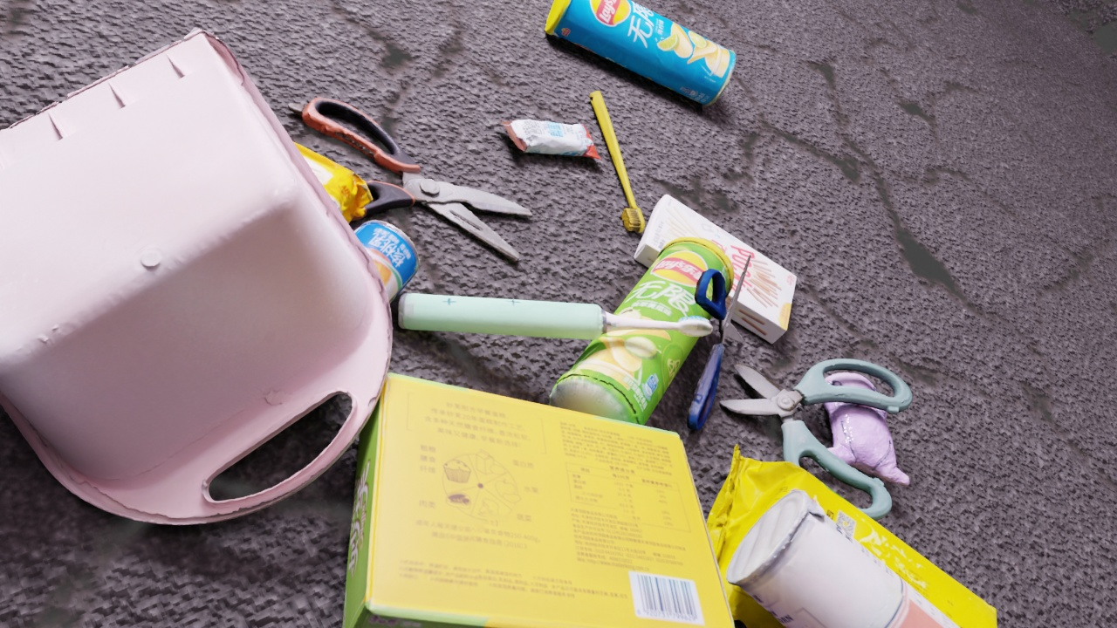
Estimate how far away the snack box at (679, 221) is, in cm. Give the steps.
Opposite edges: (645, 225), (790, 315)
Actual span parallel to the image plane ≈ 16.2 cm
Span in pixels = sqrt((790 - 645)^2 + (315 - 225)^2) = 171 px
Focal length ≈ 800 px
Depth = focal length * actual span / span in pixels = 800 * 16.2 / 171 = 75.8 cm
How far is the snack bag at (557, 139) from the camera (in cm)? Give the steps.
Opposite edges: (506, 132), (593, 140)
Actual span parallel to the image plane ≈ 8.3 cm
Span in pixels = sqrt((593 - 506)^2 + (140 - 132)^2) = 87 px
Depth = focal length * actual span / span in pixels = 800 * 8.3 / 87 = 76.3 cm
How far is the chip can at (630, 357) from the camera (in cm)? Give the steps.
Opposite edges: (719, 246), (585, 413)
Actual span parallel to the image plane ≈ 16.8 cm
Span in pixels = sqrt((719 - 585)^2 + (413 - 246)^2) = 214 px
Depth = focal length * actual span / span in pixels = 800 * 16.8 / 214 = 62.8 cm
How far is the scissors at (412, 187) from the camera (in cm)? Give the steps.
Opposite edges: (291, 110), (495, 232)
Actual span parallel to the image plane ≈ 19.5 cm
Span in pixels = sqrt((495 - 291)^2 + (232 - 110)^2) = 238 px
Depth = focal length * actual span / span in pixels = 800 * 19.5 / 238 = 65.5 cm
